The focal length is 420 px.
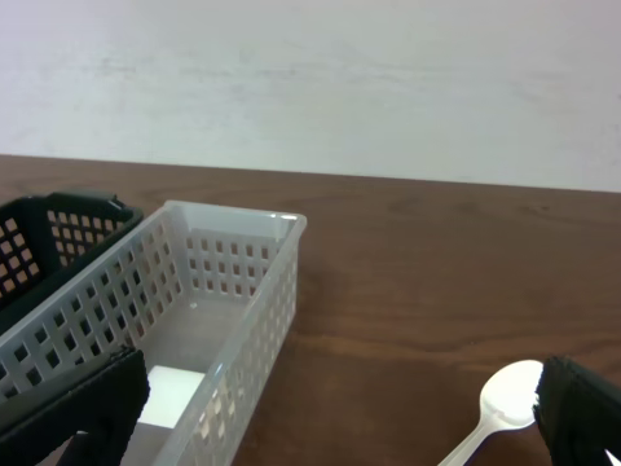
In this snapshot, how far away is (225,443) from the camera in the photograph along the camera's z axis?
23.1cm

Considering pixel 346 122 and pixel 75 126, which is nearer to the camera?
pixel 346 122

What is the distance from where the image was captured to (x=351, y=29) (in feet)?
1.664

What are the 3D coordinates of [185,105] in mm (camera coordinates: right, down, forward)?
(-174, -179, 601)

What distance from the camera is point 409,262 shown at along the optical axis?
0.429 metres

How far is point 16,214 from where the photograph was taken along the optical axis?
0.369 meters

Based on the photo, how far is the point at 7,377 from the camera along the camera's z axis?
0.228 meters

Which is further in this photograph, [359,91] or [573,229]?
[359,91]

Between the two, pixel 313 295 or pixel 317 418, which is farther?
pixel 313 295

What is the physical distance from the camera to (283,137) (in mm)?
596

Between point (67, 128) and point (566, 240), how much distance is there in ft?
2.323

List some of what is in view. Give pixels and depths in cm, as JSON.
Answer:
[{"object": "black basket", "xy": [7, 259], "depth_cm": 36.2}, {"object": "white basket", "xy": [188, 311], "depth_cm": 37.2}]

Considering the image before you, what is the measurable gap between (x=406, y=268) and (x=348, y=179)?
0.223 m

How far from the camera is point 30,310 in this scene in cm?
26.7

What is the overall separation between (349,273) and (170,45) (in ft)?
1.280

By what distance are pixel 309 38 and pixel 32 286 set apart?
40.3 cm

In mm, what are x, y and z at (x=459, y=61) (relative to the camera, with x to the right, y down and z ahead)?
(184, -211, 502)

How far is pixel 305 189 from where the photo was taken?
0.577 meters
